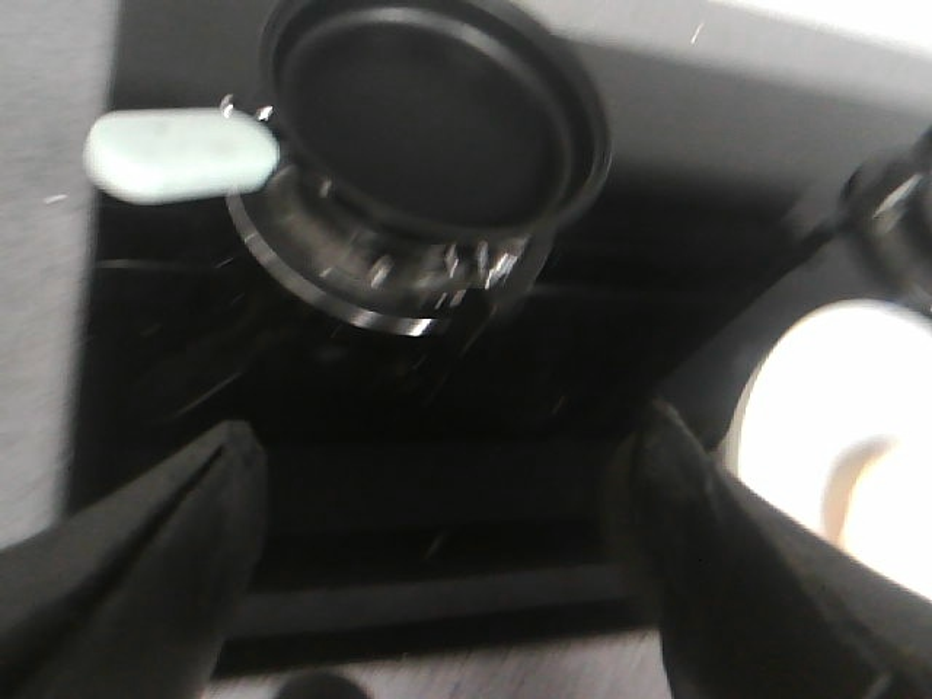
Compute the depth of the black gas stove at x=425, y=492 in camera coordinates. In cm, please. 31.9 cm
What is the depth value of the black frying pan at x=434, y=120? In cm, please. 34.3 cm
